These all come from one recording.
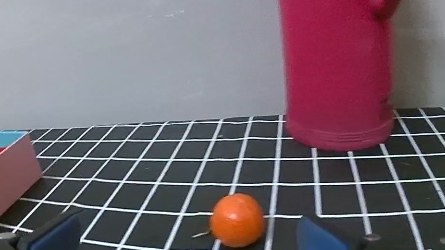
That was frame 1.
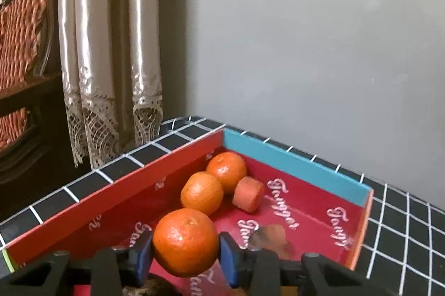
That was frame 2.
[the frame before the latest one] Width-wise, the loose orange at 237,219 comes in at 4.0 centimeters.
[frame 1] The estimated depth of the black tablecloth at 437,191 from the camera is 25.9 centimeters.
